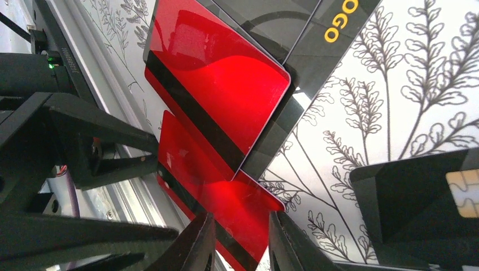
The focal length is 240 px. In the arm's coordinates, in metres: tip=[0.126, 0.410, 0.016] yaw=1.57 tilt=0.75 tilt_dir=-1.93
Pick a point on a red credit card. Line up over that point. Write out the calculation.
Red credit card: at (220, 84)
Where the gripper would land: (260, 214)
Offset right in the picture ≈ -0.018 m
Offset up in the picture ≈ 0.054 m
Picture right, in the arm's axes = (cos(yaw), sin(yaw)) = (cos(1.57), sin(1.57)) = (0.001, 1.000)
Picture up, in the arm's axes = (-sin(yaw), cos(yaw)) = (-1.000, 0.001)
Move = offset right × picture right + offset up × picture up = -0.018 × (0.001, 1.000) + 0.054 × (-1.000, 0.001) = (-0.054, -0.018) m
Target = tip + move = (0.126, 0.410) + (-0.054, -0.018) = (0.072, 0.392) m
Distance to move = √((-0.054)² + (-0.018)²) = 0.057 m
Lined up already (within 0.02 m)? 0.057 ≥ 0.02, so no
